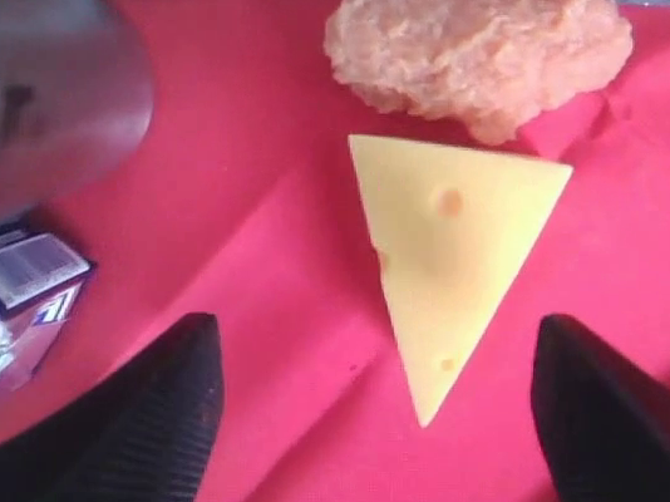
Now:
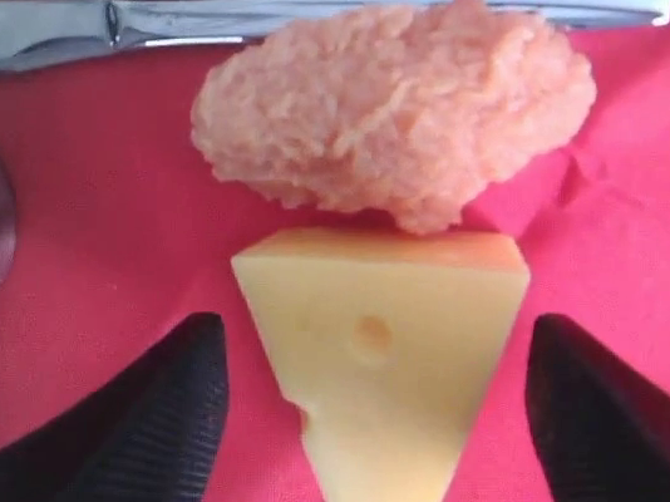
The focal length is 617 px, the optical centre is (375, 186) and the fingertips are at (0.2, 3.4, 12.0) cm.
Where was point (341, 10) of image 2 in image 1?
out of view
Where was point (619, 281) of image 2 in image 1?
[630, 201]
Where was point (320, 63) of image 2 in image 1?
out of view
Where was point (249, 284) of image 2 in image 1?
[361, 153]
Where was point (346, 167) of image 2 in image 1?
[442, 79]
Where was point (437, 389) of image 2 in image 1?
[490, 250]
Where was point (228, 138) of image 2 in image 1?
[355, 48]
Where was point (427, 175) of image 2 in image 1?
[501, 92]
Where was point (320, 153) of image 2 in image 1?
[424, 66]
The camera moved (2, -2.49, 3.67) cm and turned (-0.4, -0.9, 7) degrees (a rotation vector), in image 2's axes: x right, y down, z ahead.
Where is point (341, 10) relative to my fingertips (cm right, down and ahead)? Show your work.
Match in image 1: out of view, so can't triangulate
Estimated depth ~ 12.5 cm
Right of the camera = (x - centre x) * depth / focal length = (341 - 375) * 12.5 / 617 = -0.7 cm
Down from the camera = (y - centre y) * depth / focal length = (10 - 186) * 12.5 / 617 = -3.6 cm
Offset = (right, down, depth) - fingertips = (-0.7, -3.6, 12.5) - (0.2, 3.4, 12.0) = (-0.9, -7.0, 0.5) cm
If I closed now, would that point be between the fingertips? no
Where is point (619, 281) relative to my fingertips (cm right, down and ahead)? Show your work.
Match in image 1: (630, 201)
Lens distortion: small
Without the rotation = (630, 201) rotated by (0.4, 0.9, -7) degrees = (641, 165)
Parallax in y = 165 - 281 = -116 px
Pixels from centre = 165 - 186 = -21 px
Depth = (focal length * move down - pixels from centre * move ahead) / parallax = (617 * (-2.49) - (-21) * 3.67) / (-116) = (-1536.33 - (-77.07)) / (-116) = -1459.26 / (-116) = 12.6 cm
Right of the camera = (x - centre x) * depth / focal length = (619 - 375) * 12.6 / 617 = 5.0 cm
Down from the camera = (y - centre y) * depth / focal length = (281 - 186) * 12.6 / 617 = 1.9 cm
Offset = (right, down, depth) - fingertips = (5.0, 1.9, 12.6) - (0.2, 3.4, 12.0) = (4.8, -1.5, 0.6) cm
If I closed now, would that point be between the fingertips? maybe
